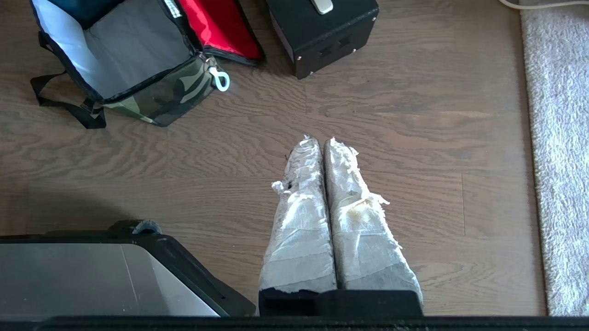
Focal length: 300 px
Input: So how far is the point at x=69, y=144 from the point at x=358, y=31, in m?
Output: 0.660 m.
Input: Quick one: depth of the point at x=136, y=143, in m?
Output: 0.653 m.
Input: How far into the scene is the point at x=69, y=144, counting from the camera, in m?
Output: 0.662 m.
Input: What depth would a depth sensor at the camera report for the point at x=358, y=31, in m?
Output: 0.545 m.
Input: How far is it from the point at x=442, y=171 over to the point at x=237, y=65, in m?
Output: 0.489 m.
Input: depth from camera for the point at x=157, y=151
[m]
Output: 0.649 m.
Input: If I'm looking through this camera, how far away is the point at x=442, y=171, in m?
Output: 0.606 m.
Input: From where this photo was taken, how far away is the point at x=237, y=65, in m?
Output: 0.654 m.
